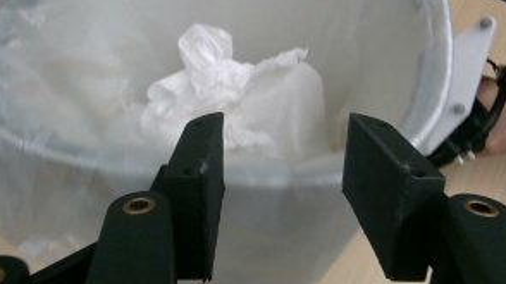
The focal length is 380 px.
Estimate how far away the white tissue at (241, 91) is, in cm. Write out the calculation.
Real span ≈ 11.9 cm
Edges: (158, 81), (322, 102)
Span in the image = √((322 - 158)² + (102 - 81)²) = 165 px
Depth = focal length × real span / span in the image = 380 × 11.9 / 165 = 27.4 cm
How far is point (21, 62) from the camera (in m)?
0.169
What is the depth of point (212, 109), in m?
0.256
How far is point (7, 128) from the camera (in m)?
0.132
